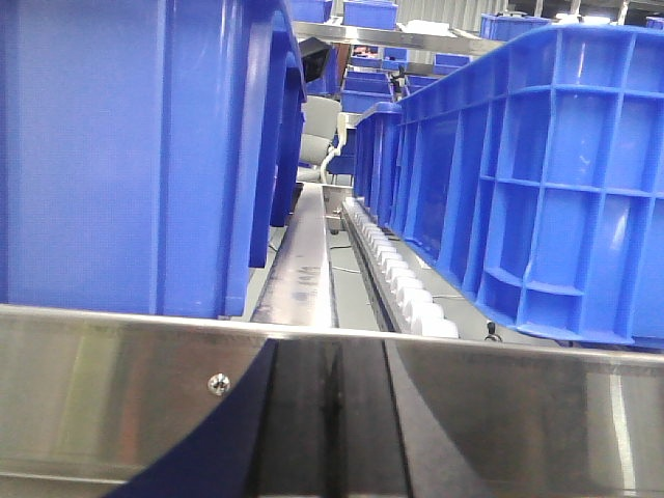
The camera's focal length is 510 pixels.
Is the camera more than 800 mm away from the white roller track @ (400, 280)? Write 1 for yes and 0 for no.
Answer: 0
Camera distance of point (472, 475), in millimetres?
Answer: 67 mm.
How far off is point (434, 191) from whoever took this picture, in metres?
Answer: 0.482 m.
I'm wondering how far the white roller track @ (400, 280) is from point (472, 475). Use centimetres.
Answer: 43.9 cm.
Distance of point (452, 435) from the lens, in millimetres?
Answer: 217 mm.
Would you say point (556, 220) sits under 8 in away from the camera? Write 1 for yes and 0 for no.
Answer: 0
